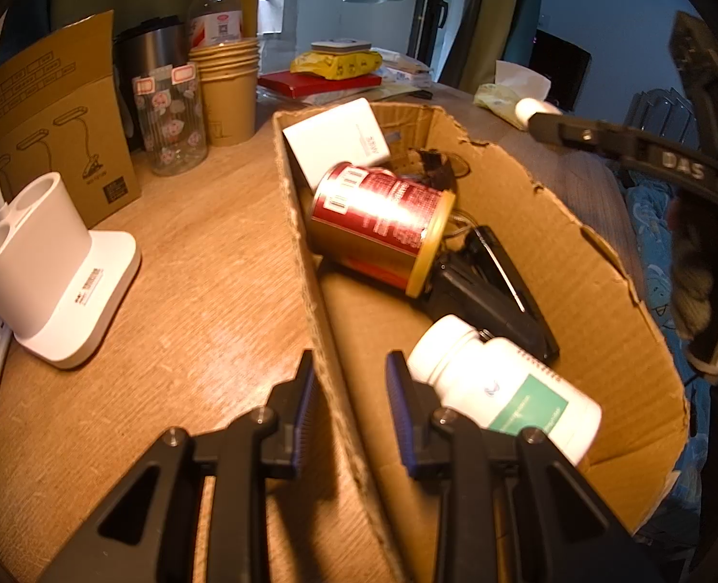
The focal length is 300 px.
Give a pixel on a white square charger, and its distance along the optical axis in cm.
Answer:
[337, 137], 15.9 cm

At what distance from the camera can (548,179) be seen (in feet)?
1.00

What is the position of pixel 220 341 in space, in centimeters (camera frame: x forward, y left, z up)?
(13.2, 6.8, -2.5)

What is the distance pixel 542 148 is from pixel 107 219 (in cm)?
58.3

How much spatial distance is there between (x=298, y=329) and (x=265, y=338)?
17mm

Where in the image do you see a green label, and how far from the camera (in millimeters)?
(533, 407), 79 millimeters

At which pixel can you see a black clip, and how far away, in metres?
(491, 293), 0.122 metres

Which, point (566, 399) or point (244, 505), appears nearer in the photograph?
point (244, 505)

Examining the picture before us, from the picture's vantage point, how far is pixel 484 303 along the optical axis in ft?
0.39

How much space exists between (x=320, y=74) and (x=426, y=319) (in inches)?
14.91

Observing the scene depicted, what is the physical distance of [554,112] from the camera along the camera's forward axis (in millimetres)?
129

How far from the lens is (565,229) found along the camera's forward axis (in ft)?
0.38

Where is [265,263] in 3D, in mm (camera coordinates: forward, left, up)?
(166, 55, 17)

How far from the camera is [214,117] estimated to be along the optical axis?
23.0 centimetres

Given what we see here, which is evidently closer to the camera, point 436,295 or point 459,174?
point 436,295

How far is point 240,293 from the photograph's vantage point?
0.15 metres

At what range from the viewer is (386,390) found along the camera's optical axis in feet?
0.41

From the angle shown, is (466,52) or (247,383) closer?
(247,383)

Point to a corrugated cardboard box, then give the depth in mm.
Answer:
[568,245], 116 mm

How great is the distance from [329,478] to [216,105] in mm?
308

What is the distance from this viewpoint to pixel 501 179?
0.15 metres
